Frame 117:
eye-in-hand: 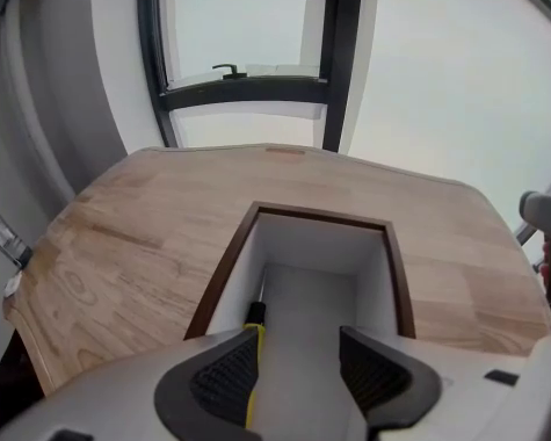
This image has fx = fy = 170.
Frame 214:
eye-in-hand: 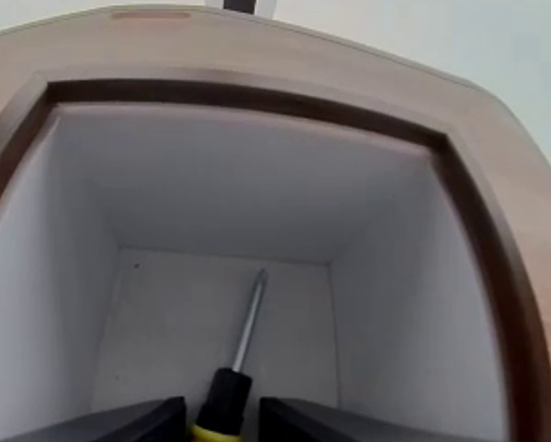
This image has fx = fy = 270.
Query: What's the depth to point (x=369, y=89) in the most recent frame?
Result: 12.2 inches
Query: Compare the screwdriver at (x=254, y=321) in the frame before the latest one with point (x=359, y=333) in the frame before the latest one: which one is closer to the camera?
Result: Point (x=359, y=333) in the frame before the latest one
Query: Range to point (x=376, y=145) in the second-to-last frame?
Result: 30.0 inches
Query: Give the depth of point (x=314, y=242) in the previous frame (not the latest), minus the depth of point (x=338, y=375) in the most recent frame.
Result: 2.1 inches
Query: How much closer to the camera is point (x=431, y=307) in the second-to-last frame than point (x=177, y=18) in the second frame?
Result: 7.1 inches
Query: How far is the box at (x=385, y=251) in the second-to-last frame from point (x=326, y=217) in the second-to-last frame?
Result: 2.2 inches
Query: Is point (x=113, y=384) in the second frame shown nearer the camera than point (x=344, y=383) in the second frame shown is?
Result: Yep
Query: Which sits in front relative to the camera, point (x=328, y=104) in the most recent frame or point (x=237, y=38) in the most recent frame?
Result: Point (x=328, y=104) in the most recent frame
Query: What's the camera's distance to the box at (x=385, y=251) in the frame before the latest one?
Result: 4.6 inches
